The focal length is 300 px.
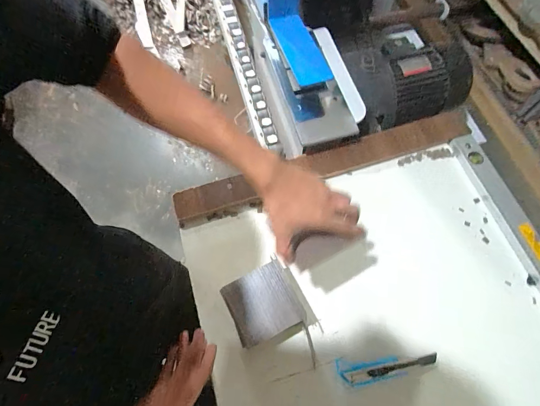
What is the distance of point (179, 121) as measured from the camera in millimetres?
404

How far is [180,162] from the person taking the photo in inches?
64.18

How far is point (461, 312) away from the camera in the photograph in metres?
0.593

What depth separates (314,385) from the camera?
0.556 m

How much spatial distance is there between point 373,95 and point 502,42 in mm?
1683

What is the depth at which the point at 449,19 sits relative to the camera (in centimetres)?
208.8

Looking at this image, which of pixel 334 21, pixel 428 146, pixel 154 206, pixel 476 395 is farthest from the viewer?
pixel 154 206

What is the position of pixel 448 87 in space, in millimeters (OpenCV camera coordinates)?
(486, -314, 831)

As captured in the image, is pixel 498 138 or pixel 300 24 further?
pixel 498 138

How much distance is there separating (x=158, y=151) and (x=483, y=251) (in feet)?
5.049

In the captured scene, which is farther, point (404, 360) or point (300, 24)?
point (300, 24)

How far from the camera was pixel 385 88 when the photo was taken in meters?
0.826

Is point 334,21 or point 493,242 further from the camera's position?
point 334,21

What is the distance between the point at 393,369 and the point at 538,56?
207.6cm

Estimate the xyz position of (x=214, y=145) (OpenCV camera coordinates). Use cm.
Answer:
(-7.4, -7.8, 41.1)

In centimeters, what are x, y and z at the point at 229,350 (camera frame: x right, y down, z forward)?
(-7.7, 27.8, 57.3)

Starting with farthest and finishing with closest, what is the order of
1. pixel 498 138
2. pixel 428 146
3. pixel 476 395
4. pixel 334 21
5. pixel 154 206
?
pixel 498 138
pixel 154 206
pixel 334 21
pixel 428 146
pixel 476 395

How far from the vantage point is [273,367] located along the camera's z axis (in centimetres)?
56.5

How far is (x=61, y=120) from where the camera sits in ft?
5.846

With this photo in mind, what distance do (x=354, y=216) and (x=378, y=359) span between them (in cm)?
29.1

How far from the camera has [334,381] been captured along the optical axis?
0.559 m

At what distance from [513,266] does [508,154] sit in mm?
1492

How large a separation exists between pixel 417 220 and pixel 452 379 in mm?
307
